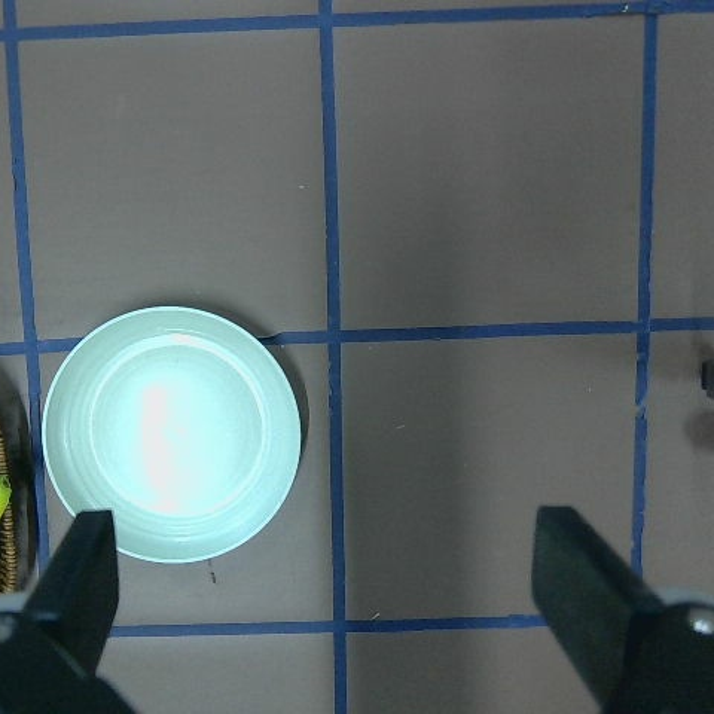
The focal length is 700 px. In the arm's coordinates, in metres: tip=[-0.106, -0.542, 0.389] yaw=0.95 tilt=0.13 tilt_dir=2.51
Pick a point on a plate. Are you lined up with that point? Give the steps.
Plate: pixel (174, 424)
Going straight down, the gripper lands at: (300, 366)
Error right in the image ≈ -0.098 m
Error up in the image ≈ -0.045 m
Image right, in the arm's axes = (cos(yaw), sin(yaw)) = (cos(0.95), sin(0.95)) = (0.582, 0.813)
Image up, in the arm's axes = (-sin(yaw), cos(yaw)) = (-0.813, 0.582)
Move = error right × image right + error up × image up = -0.098 × (0.582, 0.813) + (-0.045) × (-0.813, 0.582) = (-0.020, -0.106) m
New position = tip + move = (-0.106, -0.542) + (-0.020, -0.106) = (-0.126, -0.648) m
Length of the move = √((-0.020)² + (-0.106)²) = 0.108 m
Lined up (within 0.02 m)? 0.108 ≥ 0.02, so no
